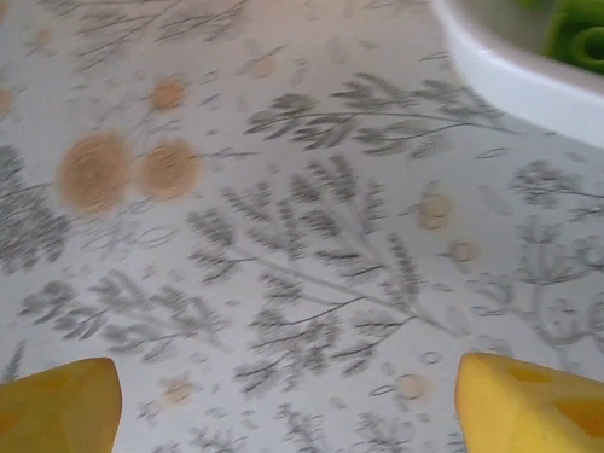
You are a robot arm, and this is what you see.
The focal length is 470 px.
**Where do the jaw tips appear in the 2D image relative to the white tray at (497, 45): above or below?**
below

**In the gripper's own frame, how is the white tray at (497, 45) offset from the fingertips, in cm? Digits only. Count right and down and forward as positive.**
(+5.6, -5.6, +6.1)

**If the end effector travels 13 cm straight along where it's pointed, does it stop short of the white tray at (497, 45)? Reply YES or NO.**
NO

